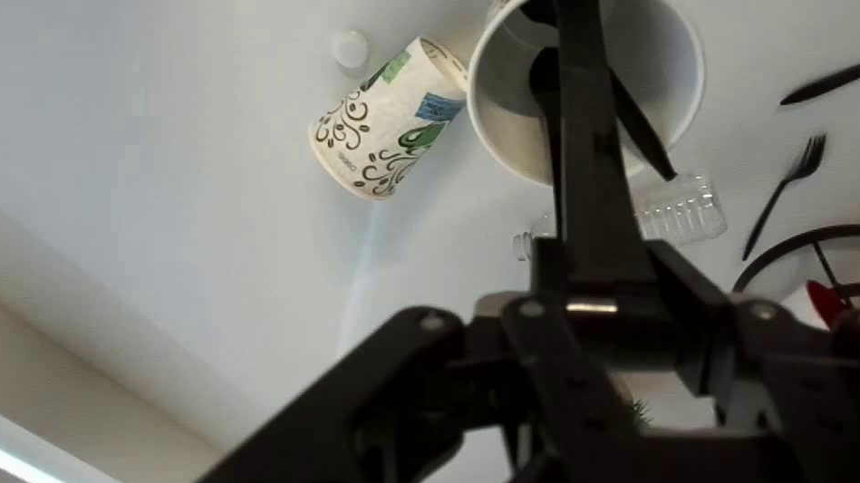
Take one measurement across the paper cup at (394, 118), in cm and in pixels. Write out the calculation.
Actual size ≈ 6.9 cm
Endpoints: (365, 82), (423, 153)
Apparent size = √((423 - 365)² + (153 - 82)²) = 92 px
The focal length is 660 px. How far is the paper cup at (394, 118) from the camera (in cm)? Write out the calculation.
Depth = focal length × actual size / apparent size = 660 × 6.9 / 92 = 49.5 cm
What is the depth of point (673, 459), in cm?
8.8
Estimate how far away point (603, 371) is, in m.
0.10
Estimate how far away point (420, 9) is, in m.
0.51
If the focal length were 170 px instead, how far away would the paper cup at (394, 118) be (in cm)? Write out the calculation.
Depth = focal length × actual size / apparent size = 170 × 6.9 / 92 = 12.8 cm
